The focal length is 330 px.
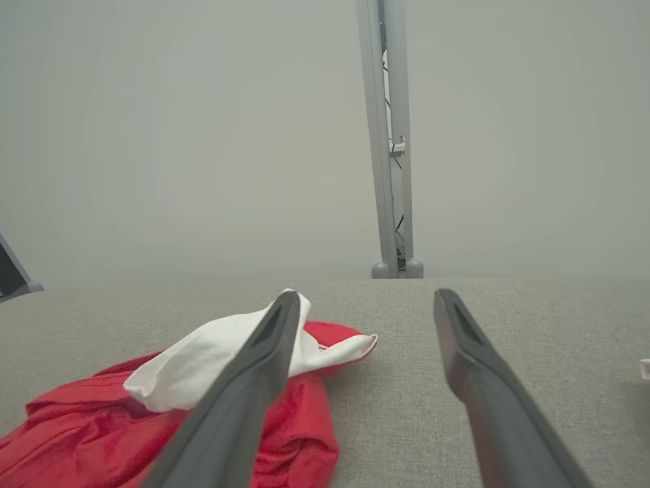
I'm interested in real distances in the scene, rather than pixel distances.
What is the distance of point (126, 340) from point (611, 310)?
21.02 inches

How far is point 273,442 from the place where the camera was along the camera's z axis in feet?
0.628

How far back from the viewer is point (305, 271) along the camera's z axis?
799 mm

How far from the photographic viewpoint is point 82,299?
0.551m

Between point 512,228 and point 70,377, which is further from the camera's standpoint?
point 512,228

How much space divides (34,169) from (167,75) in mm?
424

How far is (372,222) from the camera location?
2.347 ft

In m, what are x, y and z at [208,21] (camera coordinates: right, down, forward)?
(-0.199, -0.383, 0.623)

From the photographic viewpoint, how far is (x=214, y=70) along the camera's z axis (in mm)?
656

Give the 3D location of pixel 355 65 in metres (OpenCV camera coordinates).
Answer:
(0.054, -0.308, 0.597)

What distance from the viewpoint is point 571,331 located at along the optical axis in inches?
11.45

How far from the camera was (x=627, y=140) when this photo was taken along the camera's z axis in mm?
528

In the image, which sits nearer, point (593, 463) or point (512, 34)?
point (593, 463)

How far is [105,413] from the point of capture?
235 mm

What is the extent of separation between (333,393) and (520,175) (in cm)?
55.1

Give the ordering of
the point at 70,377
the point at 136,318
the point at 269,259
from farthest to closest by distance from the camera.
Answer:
the point at 269,259 > the point at 136,318 > the point at 70,377

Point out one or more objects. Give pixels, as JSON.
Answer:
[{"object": "red garment", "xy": [154, 419]}]

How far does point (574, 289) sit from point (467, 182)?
0.323 m
